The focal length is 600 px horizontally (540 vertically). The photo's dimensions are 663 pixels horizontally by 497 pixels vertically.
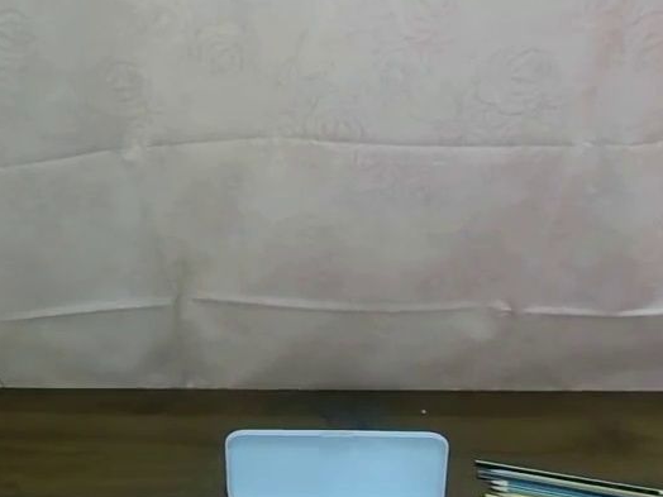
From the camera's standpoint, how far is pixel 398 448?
0.546 m

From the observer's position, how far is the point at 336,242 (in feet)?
1.837

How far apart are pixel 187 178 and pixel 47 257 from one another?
16.4 centimetres

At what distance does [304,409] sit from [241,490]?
164mm

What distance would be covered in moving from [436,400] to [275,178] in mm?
371

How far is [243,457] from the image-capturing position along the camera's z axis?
0.540 meters

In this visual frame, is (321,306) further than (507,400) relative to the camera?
No

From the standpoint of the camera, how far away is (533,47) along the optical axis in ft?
1.462

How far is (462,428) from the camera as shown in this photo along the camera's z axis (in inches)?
26.53

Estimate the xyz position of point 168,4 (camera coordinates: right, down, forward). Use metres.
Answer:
(-0.116, -0.189, 0.433)

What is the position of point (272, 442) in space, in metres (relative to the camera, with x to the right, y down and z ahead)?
(-0.054, 0.200, 0.540)

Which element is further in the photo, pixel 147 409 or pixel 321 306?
pixel 147 409

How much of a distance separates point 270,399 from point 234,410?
0.047m

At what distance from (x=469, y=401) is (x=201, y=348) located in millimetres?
324

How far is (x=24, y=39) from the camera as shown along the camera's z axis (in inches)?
16.30

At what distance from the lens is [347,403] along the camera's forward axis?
0.712 metres

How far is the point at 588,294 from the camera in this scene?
595mm

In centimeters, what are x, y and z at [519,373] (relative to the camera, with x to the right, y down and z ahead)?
(21.0, 15.8, 70.3)

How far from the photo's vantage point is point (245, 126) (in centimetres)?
50.2

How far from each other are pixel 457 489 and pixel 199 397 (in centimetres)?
30.7
